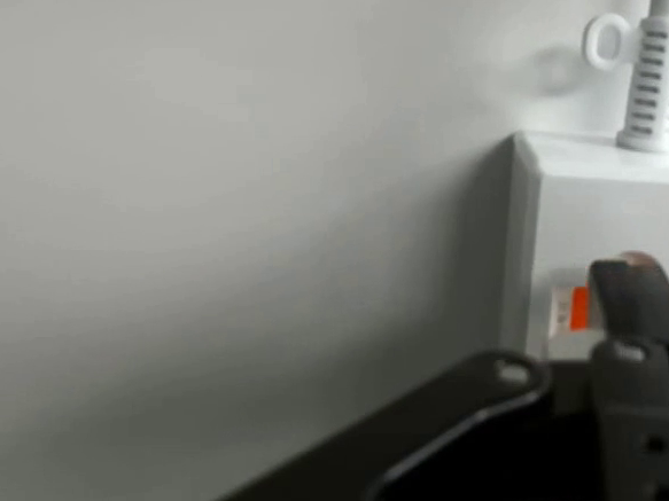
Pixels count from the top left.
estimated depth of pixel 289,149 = 8.5 inches.
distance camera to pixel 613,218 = 6.8 inches.
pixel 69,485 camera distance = 10.1 inches.
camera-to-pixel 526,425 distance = 4.6 inches.
